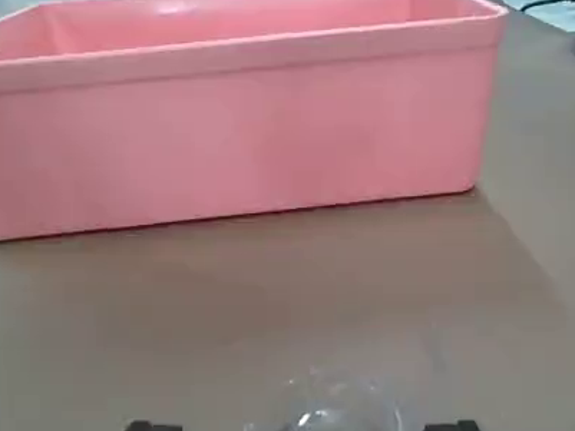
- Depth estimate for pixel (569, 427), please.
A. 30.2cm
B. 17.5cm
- B
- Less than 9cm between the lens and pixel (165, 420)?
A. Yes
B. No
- B
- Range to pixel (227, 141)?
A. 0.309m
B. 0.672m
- A
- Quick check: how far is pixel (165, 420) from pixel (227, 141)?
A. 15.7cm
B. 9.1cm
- A
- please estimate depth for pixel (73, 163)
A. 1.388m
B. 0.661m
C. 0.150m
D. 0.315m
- D
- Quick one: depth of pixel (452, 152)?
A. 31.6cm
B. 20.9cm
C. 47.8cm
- A
